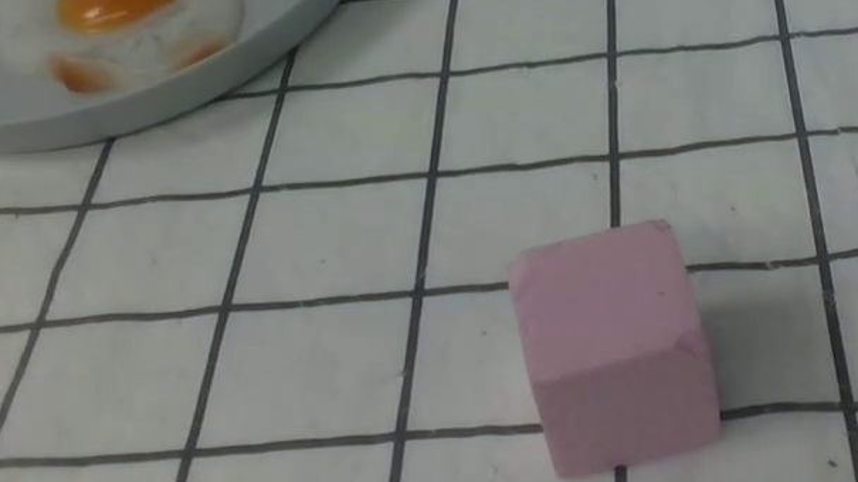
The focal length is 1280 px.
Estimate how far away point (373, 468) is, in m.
0.276
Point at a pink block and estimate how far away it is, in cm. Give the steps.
Position in the image: (614, 342)
Edge pixels: (587, 236), (644, 463)
Span in pixels = √((644 - 587)² + (463 - 236)²) = 234 px
Physical span ≈ 4.8 cm
Depth = focal length · physical span / span in pixels = 1280 · 4.8 / 234 = 26.3 cm
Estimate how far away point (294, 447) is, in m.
0.284
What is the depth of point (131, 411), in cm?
29.8
